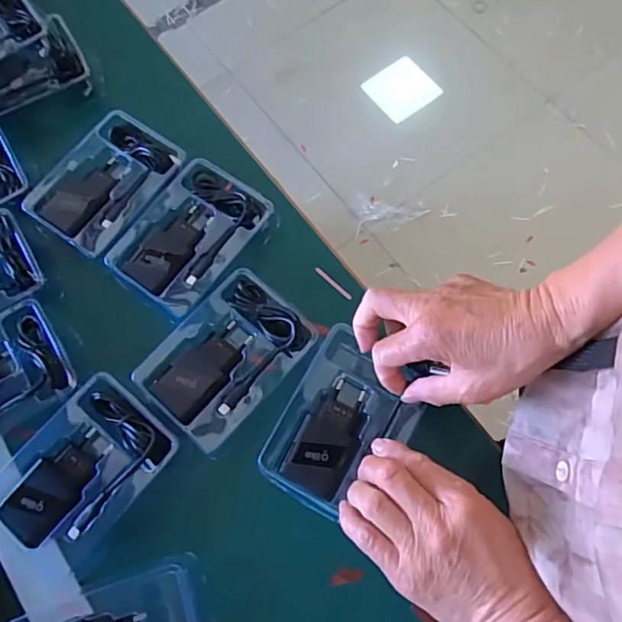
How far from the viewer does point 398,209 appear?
50.72 inches

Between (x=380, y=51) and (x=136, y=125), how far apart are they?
1.150 metres

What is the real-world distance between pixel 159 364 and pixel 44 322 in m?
0.103

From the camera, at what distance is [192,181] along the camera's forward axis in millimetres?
458

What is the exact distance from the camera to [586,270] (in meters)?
0.313

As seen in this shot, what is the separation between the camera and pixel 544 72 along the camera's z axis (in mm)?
1501

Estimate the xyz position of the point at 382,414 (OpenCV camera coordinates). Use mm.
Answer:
(51, 75, 387)

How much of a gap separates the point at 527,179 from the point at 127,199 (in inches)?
43.18

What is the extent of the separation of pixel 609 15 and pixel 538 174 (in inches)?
24.17

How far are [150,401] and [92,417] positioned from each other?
43mm

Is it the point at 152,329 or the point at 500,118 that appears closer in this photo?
the point at 152,329

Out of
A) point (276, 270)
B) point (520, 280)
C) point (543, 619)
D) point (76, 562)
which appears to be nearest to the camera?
point (543, 619)

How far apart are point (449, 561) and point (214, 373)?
0.199m

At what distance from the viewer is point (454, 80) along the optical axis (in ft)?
5.192

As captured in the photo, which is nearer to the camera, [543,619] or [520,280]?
[543,619]

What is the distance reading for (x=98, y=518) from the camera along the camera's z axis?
0.368m

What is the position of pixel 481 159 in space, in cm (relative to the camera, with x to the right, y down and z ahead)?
(41.6, -37.1, 131.4)

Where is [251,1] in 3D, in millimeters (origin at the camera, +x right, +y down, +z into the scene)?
(-162, -834, 1449)

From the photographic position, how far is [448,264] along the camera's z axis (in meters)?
1.255

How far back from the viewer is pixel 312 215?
126.8 cm

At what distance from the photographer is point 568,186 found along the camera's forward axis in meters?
1.282

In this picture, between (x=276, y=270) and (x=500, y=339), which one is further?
(x=276, y=270)

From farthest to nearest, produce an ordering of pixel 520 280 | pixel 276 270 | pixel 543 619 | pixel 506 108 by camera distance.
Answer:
pixel 506 108
pixel 520 280
pixel 276 270
pixel 543 619
